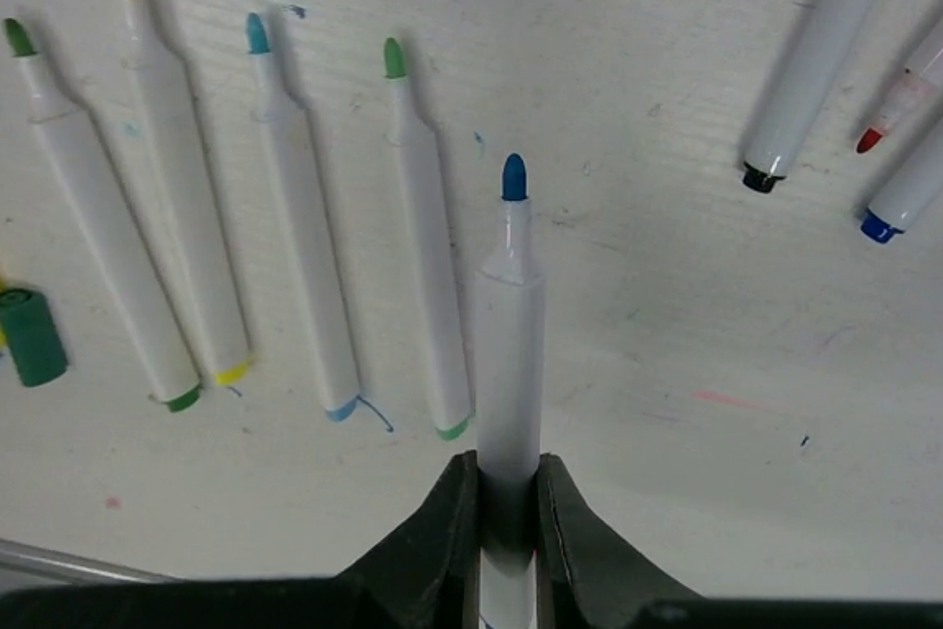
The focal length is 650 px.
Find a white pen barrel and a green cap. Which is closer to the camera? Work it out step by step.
White pen barrel: at (84, 173), depth ≈ 15.8 cm
Green cap: at (27, 321), depth ≈ 19.2 cm
Comparison: 15.8 < 19.2
Closer to the camera: white pen barrel
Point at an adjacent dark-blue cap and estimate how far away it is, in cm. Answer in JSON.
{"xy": [874, 226], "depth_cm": 14.6}
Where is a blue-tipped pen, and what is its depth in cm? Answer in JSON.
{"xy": [257, 30], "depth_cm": 13.6}
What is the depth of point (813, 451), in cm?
19.7
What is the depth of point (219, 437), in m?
0.223
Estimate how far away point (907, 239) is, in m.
0.153
